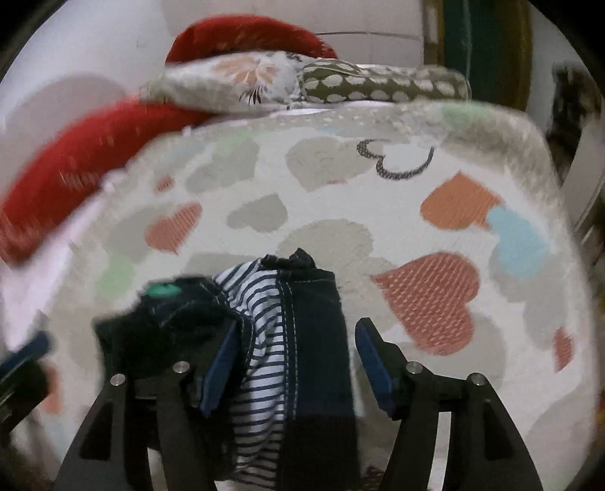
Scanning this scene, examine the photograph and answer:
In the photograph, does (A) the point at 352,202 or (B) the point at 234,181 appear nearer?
(A) the point at 352,202

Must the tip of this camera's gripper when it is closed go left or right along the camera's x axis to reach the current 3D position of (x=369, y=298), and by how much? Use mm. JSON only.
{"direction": "right", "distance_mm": 54}

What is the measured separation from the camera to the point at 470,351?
0.420 feet

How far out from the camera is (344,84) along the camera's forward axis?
0.397 meters

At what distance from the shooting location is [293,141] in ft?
1.071

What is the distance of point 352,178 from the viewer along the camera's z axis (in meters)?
0.260

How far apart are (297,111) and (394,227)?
395mm

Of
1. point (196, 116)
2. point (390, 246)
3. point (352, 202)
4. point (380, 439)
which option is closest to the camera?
point (380, 439)

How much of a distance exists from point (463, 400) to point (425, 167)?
0.906 feet

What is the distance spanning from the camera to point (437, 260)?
17.6 centimetres

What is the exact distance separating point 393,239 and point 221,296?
153 mm

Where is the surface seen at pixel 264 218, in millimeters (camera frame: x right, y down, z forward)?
(-36, -44, 243)

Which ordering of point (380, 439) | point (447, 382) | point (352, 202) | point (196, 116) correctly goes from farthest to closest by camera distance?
point (196, 116)
point (352, 202)
point (380, 439)
point (447, 382)

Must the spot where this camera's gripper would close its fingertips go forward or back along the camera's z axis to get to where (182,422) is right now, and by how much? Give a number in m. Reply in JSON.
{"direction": "back", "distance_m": 0.083}

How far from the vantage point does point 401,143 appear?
28.8 cm

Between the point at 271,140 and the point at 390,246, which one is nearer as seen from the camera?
the point at 390,246

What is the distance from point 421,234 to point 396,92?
15.84 inches

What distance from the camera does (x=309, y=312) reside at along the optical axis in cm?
13.3

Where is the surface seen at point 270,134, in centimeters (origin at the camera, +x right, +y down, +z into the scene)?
(-4.6, -21.4, 35.4)

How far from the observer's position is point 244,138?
14.38 inches

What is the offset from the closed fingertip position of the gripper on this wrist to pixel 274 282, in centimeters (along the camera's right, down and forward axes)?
(-1.5, -2.3, 0.9)

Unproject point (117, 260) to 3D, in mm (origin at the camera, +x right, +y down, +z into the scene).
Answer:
(-257, 0, 257)

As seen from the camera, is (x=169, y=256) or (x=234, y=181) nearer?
(x=169, y=256)

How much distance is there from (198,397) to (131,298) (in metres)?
0.219

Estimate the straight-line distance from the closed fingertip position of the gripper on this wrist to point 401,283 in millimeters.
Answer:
95

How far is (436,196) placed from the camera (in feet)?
0.715

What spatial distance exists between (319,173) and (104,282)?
32.7 centimetres
